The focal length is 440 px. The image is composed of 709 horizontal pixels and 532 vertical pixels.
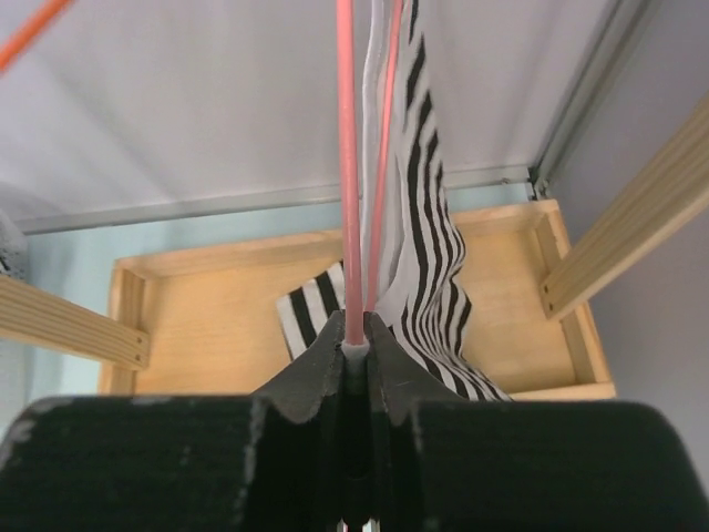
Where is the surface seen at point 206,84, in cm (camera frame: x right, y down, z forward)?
(-16.3, -19.6, 45.8)

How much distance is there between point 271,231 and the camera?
0.622 meters

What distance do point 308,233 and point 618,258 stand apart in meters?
0.347

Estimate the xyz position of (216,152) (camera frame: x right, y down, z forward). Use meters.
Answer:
(-0.185, -0.151, 0.559)

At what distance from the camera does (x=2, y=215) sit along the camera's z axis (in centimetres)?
57.9

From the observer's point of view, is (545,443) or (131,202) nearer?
(545,443)

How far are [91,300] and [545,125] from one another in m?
0.663

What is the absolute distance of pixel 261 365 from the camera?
53.9 cm

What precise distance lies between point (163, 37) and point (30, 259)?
0.437 m

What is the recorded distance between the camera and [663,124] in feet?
1.263

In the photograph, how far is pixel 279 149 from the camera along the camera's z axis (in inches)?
22.20

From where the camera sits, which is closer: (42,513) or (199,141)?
(42,513)

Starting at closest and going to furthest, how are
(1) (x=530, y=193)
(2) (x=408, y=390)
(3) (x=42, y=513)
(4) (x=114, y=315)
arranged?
(3) (x=42, y=513), (2) (x=408, y=390), (4) (x=114, y=315), (1) (x=530, y=193)

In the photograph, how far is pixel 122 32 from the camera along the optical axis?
0.394 meters

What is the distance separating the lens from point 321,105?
19.69 inches

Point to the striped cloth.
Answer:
[427,222]

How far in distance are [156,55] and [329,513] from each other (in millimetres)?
473

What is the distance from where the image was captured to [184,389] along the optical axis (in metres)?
0.536
